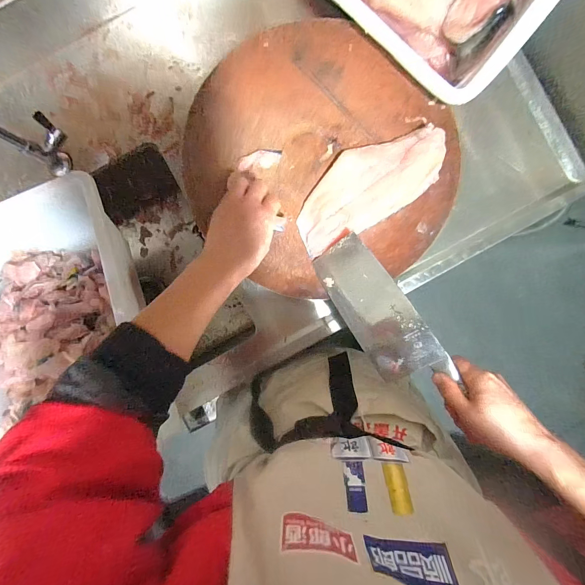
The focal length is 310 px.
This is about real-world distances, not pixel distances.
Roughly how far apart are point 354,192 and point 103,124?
46.8cm

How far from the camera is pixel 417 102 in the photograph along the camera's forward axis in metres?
0.467

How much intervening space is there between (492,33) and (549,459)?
544 mm

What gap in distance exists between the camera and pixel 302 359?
604 mm

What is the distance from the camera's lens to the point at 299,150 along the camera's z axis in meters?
0.469

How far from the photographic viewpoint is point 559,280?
4.787ft

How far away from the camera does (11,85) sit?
544mm

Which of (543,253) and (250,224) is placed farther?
(543,253)

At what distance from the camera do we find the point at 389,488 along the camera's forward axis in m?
0.253

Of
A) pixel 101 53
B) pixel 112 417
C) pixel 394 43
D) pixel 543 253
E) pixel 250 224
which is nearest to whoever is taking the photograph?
pixel 112 417

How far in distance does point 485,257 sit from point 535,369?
595 mm

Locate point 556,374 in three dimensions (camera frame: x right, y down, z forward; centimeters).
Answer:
(125.9, 38.7, 152.9)

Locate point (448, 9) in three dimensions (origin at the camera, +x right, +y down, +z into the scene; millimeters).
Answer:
(225, -411, 448)

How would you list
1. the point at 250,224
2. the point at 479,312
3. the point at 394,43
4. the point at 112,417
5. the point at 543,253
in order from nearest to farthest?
the point at 112,417, the point at 250,224, the point at 394,43, the point at 543,253, the point at 479,312

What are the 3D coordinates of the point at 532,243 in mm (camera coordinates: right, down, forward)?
(1098, -228, 1451)

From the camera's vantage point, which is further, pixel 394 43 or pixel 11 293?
pixel 11 293

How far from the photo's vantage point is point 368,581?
0.599 ft

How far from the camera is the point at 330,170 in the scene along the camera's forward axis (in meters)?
0.459

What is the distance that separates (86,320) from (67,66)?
0.455m

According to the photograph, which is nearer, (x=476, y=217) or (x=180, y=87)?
(x=180, y=87)

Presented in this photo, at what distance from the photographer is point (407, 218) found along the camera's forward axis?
1.552 feet

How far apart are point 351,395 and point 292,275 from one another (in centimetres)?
18.7

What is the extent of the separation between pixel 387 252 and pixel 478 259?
132.6 centimetres
